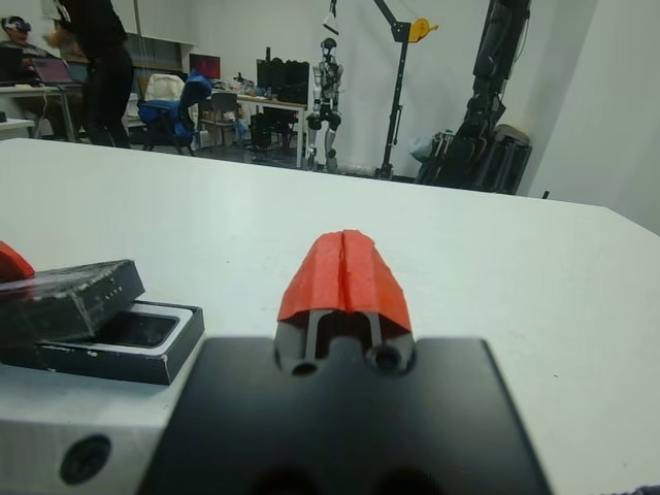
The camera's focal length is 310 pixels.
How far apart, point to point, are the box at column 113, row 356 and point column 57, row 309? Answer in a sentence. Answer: From the box at column 113, row 356 to point column 57, row 309 it is 39 mm.
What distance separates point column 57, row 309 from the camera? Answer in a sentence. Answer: The distance from the camera to point column 57, row 309 is 143 mm.
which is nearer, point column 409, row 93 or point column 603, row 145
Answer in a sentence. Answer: Comparing point column 409, row 93 and point column 603, row 145, the smaller distance from the camera belongs to point column 603, row 145.
